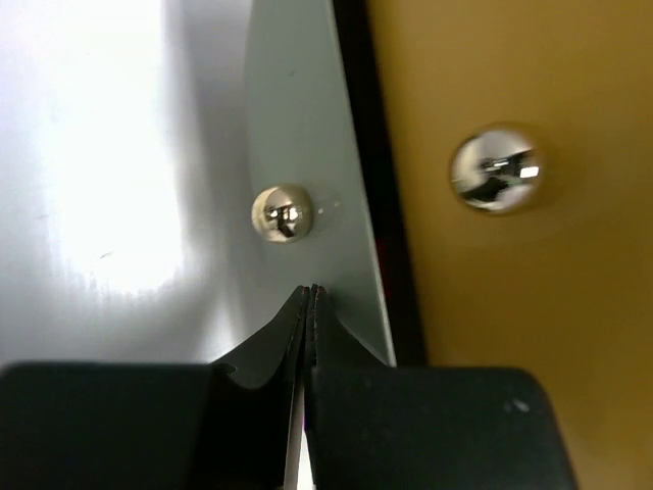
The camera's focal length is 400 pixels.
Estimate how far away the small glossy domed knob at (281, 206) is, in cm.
15.4
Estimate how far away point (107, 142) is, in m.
0.168
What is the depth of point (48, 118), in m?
0.157
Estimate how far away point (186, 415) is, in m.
0.031
